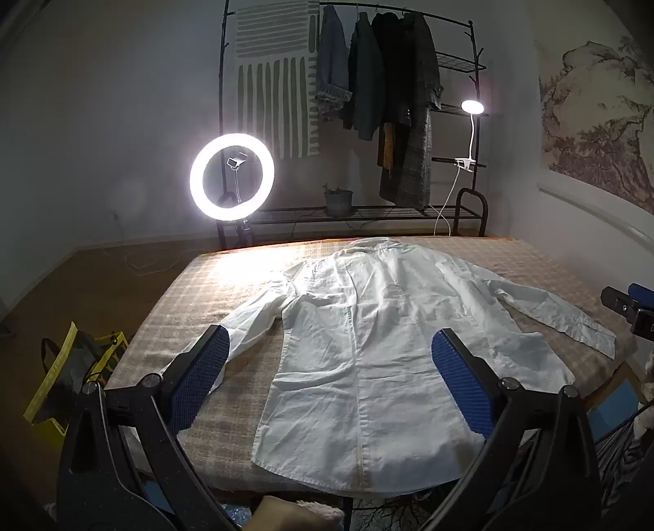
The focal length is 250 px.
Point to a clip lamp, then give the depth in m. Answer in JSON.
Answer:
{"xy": [472, 107], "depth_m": 0.883}

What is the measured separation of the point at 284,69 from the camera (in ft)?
3.29

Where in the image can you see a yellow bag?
(70,376)

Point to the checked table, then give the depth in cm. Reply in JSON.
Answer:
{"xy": [245, 286], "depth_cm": 54.7}

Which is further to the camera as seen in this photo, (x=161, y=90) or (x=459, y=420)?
(x=161, y=90)

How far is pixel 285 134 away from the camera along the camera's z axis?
114.2 centimetres

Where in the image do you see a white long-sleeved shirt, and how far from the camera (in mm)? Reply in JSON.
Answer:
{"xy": [368, 347], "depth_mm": 358}

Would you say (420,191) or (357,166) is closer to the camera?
(420,191)

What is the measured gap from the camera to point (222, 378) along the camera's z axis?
31.5cm

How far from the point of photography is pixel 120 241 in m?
1.74

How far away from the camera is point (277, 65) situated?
0.99 meters

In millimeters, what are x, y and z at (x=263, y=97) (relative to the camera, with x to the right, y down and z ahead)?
(-324, -823, 1061)

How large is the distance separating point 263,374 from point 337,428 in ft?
0.45

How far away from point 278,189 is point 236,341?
1416mm

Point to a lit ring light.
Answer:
(232, 177)

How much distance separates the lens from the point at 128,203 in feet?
5.27

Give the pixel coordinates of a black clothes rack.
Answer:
(446,109)

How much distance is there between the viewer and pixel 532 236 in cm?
115.9

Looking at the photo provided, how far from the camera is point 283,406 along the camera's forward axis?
277 mm

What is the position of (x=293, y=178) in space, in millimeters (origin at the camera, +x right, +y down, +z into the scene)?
(-223, -536, 1601)

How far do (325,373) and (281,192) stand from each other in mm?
1474

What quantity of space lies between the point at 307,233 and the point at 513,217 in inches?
55.02

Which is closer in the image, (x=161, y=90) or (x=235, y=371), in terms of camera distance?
(x=235, y=371)
